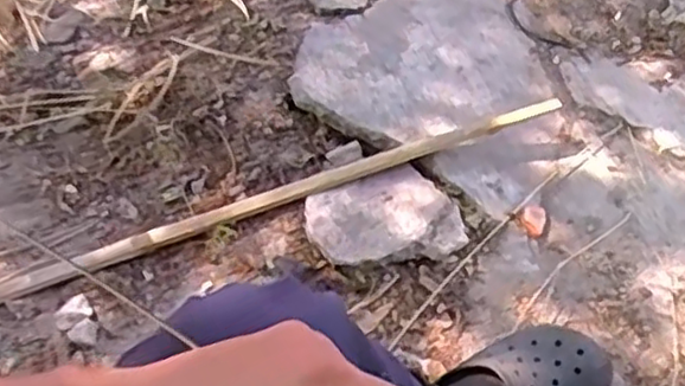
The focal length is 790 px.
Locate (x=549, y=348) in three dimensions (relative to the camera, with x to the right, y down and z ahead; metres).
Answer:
(0.242, 0.182, 0.905)

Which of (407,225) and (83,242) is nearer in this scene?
(407,225)

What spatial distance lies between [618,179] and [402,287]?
411mm

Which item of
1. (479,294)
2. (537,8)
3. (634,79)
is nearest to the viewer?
(479,294)

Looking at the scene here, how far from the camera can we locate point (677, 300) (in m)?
1.083

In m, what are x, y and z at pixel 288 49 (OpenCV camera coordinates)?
(-0.090, -0.249, 1.367)

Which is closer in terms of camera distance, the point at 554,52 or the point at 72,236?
the point at 72,236

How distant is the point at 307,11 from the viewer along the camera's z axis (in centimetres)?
142.7

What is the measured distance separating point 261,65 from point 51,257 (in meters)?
0.437

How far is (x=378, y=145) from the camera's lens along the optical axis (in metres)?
1.250

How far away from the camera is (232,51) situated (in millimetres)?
1418

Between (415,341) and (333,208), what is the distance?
0.235 m

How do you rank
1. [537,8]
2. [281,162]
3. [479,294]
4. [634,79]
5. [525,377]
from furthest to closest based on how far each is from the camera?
[537,8]
[634,79]
[281,162]
[479,294]
[525,377]

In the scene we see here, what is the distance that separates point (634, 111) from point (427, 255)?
1.630 ft

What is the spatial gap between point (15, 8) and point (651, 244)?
1.248 metres

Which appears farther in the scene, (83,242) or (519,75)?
(519,75)

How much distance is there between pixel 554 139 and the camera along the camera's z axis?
1.304 m

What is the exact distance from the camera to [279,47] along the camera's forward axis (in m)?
1.377

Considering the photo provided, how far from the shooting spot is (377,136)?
125.4cm

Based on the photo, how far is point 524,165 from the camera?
1248 millimetres

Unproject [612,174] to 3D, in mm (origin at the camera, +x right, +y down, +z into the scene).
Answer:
(440, -29, 1238)

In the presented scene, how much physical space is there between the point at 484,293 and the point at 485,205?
145 millimetres

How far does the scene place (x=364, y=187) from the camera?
47.15 inches
